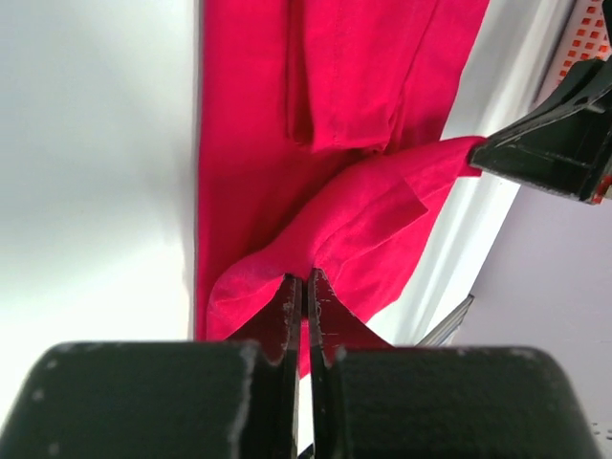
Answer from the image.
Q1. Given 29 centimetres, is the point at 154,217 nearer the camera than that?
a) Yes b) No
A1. a

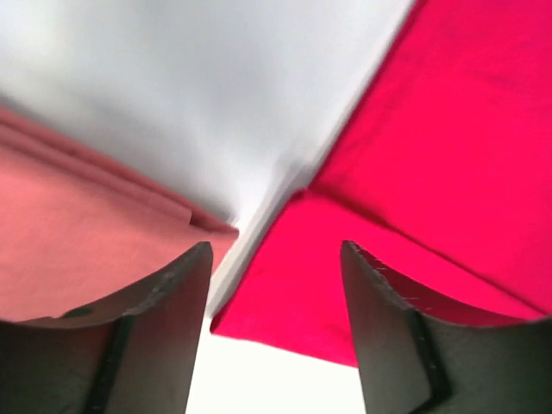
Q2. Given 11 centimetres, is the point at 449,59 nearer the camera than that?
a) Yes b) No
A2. b

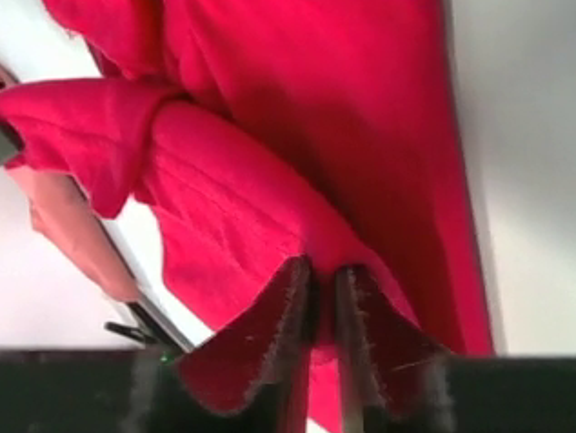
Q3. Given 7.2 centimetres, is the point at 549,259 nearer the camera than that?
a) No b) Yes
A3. a

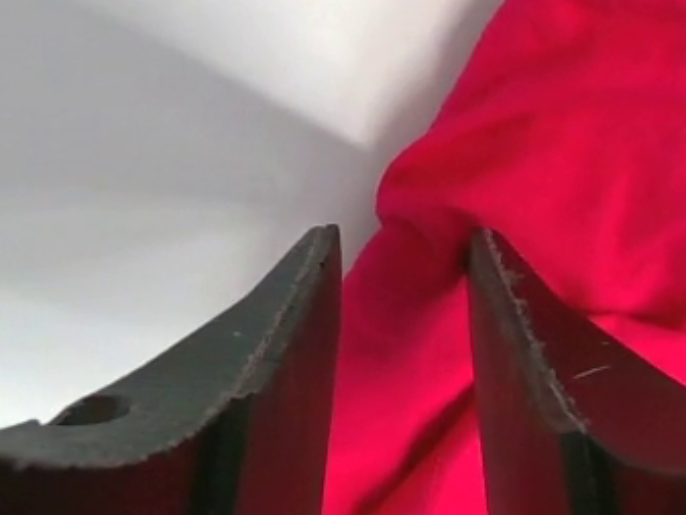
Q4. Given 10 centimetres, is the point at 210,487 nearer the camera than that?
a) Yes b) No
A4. a

